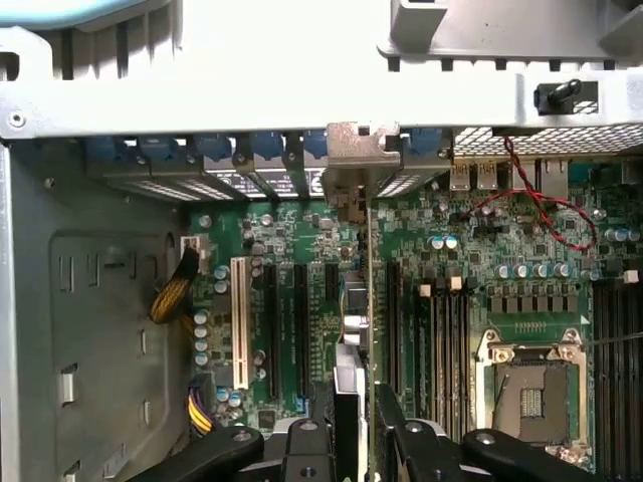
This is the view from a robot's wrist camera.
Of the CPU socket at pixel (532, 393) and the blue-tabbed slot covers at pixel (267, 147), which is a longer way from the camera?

The CPU socket, I'd say.

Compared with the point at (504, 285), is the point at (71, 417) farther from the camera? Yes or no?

No.

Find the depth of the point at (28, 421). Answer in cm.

The camera is 12.8cm from the point at (28, 421).

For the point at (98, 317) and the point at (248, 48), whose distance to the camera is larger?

The point at (248, 48) is further.

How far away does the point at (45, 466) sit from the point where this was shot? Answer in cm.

Its depth is about 13.5cm.

